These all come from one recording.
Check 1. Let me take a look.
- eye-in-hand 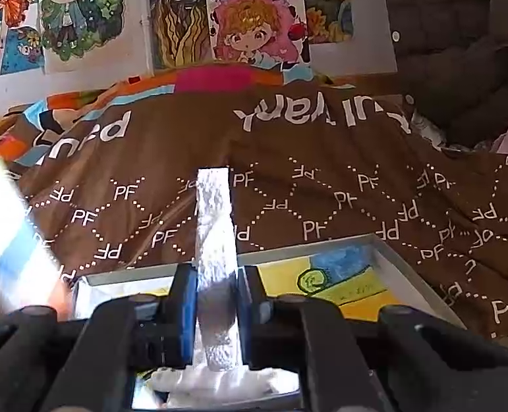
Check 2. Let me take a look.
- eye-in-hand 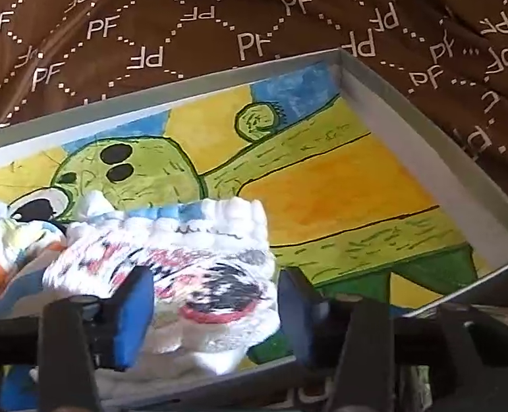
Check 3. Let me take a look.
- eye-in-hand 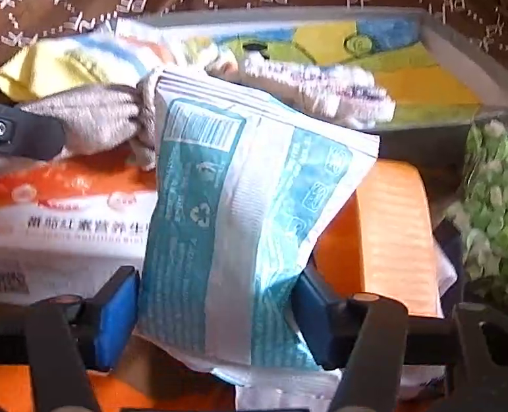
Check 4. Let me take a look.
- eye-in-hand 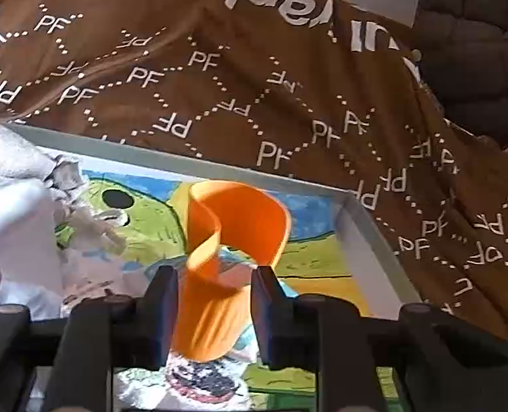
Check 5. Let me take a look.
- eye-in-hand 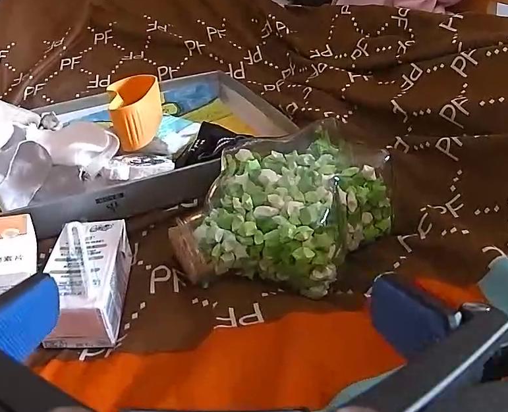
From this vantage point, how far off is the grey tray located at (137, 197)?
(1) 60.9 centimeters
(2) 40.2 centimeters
2
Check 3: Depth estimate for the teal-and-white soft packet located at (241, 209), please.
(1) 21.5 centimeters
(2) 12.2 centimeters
2
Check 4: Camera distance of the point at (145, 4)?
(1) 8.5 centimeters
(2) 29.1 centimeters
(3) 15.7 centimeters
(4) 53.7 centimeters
4
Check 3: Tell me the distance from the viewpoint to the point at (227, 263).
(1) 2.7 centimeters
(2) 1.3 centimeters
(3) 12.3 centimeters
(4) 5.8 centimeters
3
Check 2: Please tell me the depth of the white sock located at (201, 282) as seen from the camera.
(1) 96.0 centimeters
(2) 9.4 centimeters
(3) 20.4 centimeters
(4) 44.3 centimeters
3
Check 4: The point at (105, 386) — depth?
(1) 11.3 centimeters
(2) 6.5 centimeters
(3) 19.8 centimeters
2
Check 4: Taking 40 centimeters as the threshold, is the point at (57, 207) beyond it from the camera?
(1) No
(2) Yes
1
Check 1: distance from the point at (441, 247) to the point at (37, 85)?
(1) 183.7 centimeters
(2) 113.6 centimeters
2
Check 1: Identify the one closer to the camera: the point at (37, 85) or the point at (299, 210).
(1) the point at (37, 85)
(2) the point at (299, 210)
2
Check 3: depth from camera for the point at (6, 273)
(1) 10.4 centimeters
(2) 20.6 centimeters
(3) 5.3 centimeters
2
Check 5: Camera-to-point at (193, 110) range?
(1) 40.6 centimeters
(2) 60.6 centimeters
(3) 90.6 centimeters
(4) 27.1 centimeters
2
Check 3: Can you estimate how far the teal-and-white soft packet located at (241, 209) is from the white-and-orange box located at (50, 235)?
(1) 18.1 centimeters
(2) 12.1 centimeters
2
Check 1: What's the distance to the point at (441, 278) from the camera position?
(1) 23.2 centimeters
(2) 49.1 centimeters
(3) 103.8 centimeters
2
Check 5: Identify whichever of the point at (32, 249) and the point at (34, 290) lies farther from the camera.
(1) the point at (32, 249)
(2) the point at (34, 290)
1
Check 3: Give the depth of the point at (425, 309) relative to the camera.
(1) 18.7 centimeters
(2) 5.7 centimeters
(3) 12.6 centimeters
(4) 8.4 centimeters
1
